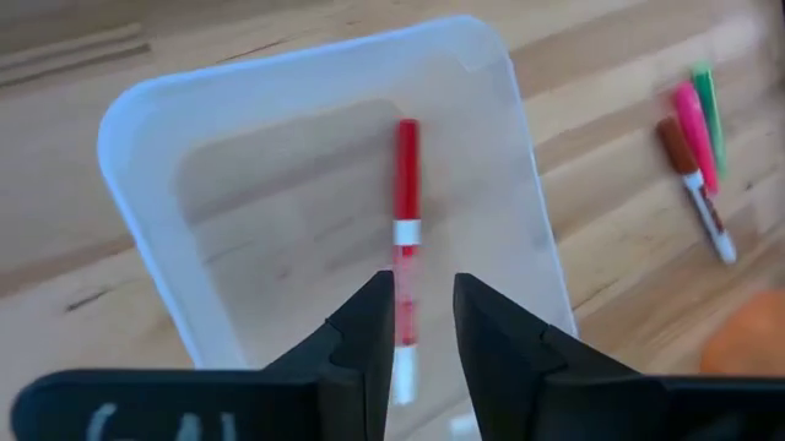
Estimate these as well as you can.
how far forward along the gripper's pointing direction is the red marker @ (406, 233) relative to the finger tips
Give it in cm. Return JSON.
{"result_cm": 7.4}
